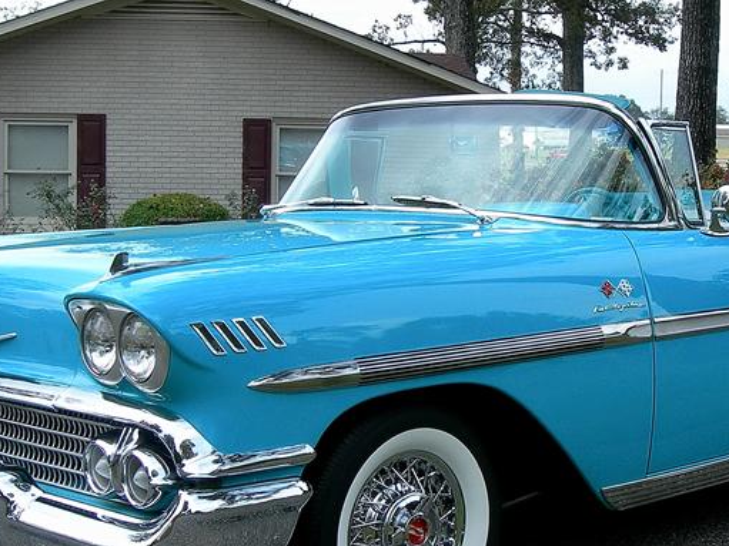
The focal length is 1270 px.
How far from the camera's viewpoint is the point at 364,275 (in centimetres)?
341

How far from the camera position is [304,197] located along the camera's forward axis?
196 inches

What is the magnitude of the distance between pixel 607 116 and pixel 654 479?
1.31 metres

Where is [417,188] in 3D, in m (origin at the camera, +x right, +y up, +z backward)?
(0.19, 0.31, -4.63)

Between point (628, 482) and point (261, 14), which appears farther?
point (261, 14)

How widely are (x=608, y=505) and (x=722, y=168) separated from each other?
12.3 meters

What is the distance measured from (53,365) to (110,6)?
14.6m

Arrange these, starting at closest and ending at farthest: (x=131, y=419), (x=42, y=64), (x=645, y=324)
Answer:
(x=131, y=419), (x=645, y=324), (x=42, y=64)

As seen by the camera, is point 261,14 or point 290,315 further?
point 261,14

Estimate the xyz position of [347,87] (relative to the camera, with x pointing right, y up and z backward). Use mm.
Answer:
(-225, 2544, -17532)

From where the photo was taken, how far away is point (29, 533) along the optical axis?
3272mm

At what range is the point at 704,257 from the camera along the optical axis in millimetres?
4234

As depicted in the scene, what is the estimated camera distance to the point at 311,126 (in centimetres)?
1767

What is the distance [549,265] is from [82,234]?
1.64 meters

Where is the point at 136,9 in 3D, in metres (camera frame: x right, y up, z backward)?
(-3.05, 3.55, -17.48)

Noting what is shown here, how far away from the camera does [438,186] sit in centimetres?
458

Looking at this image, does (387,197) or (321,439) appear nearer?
(321,439)

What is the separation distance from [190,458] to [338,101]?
14770 mm

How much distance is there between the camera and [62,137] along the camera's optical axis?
688 inches

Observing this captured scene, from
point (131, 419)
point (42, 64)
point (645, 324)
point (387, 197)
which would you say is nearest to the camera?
point (131, 419)

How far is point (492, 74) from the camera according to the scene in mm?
40969

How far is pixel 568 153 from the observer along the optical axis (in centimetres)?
440

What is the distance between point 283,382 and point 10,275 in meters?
0.97
